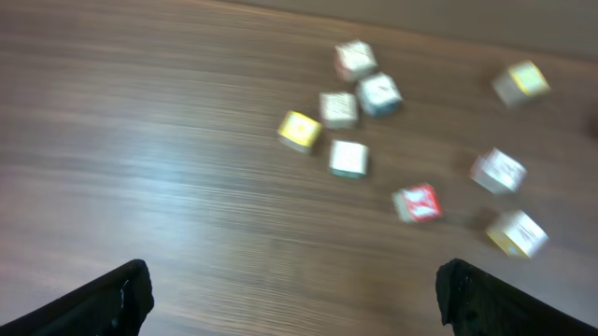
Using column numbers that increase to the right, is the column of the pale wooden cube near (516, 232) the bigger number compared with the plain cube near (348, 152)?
Yes
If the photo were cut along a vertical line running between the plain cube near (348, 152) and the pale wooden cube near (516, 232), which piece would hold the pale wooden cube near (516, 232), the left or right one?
Right
